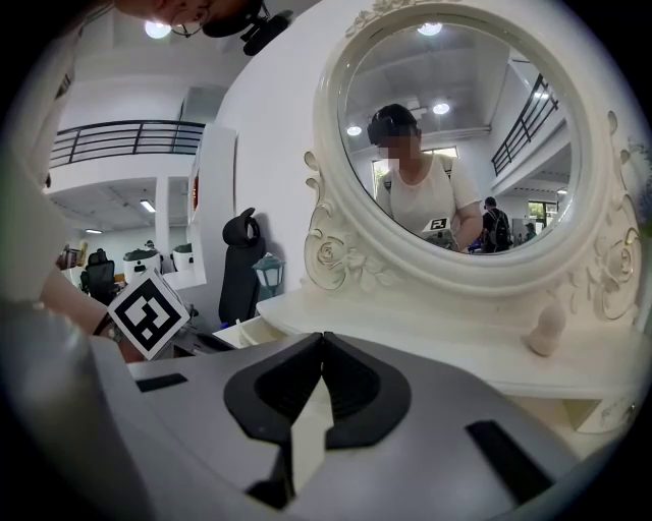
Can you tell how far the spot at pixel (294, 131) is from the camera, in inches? 19.0
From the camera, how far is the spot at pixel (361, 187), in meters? 0.252
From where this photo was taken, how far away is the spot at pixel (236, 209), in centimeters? 96.5
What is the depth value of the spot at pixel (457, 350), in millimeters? 129
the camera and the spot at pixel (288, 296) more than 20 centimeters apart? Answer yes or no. yes
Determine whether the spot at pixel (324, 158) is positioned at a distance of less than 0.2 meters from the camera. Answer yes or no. no
